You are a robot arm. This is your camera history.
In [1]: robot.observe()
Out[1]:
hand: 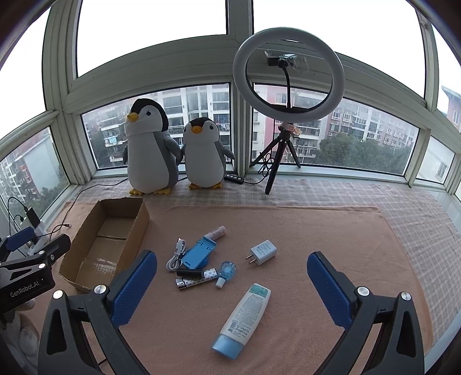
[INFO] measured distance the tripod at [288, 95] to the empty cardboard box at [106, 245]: 23.3 inches
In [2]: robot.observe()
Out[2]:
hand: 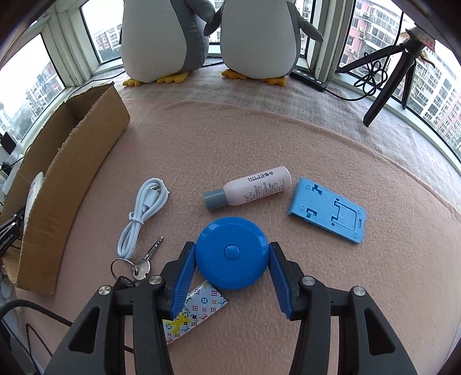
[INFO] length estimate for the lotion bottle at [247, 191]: 2.8 inches
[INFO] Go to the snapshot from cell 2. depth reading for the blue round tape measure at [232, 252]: 4.2 inches
